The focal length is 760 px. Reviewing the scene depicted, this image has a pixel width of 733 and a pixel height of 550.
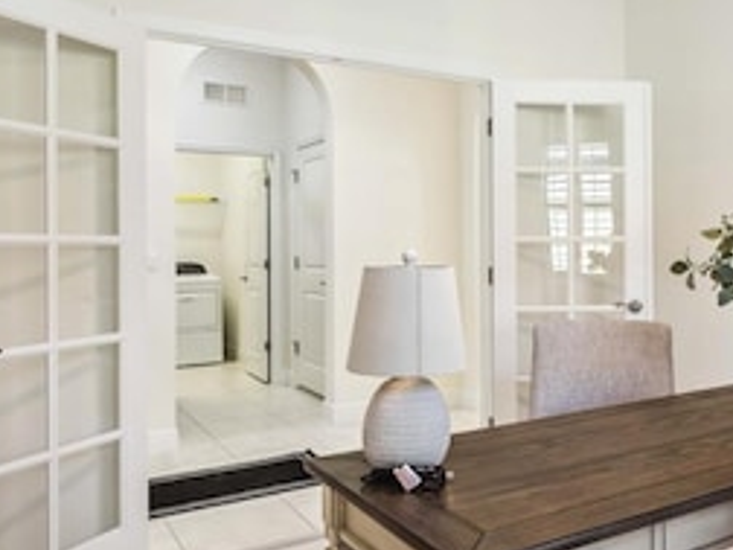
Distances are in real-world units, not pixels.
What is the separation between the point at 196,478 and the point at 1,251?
1880 mm

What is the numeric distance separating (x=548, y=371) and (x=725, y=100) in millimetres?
1814

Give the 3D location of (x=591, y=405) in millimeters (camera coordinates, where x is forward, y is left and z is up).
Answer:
(2323, -726, -417)

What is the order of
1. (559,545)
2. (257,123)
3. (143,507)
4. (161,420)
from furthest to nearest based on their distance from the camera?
(257,123) > (161,420) > (143,507) > (559,545)

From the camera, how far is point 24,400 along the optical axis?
2.79 metres

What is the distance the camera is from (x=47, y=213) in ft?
8.96

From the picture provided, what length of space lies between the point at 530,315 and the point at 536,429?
5.88ft

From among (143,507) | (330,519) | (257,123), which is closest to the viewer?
(330,519)

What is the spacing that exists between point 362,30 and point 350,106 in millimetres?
2128

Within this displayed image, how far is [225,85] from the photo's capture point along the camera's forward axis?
6671 millimetres

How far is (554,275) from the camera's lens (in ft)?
11.7

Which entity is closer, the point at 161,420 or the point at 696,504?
the point at 696,504

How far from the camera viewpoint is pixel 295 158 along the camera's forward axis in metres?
6.67

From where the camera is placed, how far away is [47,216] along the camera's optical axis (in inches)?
107

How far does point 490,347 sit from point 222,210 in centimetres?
605

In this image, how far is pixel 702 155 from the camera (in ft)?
11.0

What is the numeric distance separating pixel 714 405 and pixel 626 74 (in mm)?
2475

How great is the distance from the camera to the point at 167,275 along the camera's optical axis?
509 cm

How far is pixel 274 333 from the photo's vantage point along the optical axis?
698 cm

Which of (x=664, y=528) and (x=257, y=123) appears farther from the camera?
(x=257, y=123)

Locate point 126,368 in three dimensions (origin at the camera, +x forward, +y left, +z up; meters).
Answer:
(2.94, 0.76, -0.31)

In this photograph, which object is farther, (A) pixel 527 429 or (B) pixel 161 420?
(B) pixel 161 420

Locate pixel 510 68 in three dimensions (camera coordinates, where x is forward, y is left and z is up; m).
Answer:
(3.61, -0.72, 1.01)
